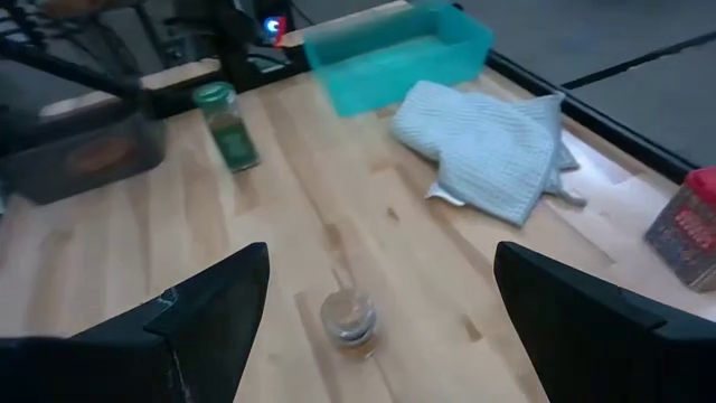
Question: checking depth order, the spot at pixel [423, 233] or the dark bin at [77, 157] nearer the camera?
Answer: the spot at pixel [423, 233]

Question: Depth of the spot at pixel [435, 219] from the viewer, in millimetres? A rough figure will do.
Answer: 386 millimeters

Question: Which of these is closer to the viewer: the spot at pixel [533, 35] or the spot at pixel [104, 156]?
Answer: the spot at pixel [104, 156]

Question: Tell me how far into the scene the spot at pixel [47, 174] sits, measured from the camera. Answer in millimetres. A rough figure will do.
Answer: 459 millimeters

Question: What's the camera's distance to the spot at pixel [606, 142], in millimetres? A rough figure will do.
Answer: 433 millimeters

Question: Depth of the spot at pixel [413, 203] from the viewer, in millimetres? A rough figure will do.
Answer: 406 millimeters

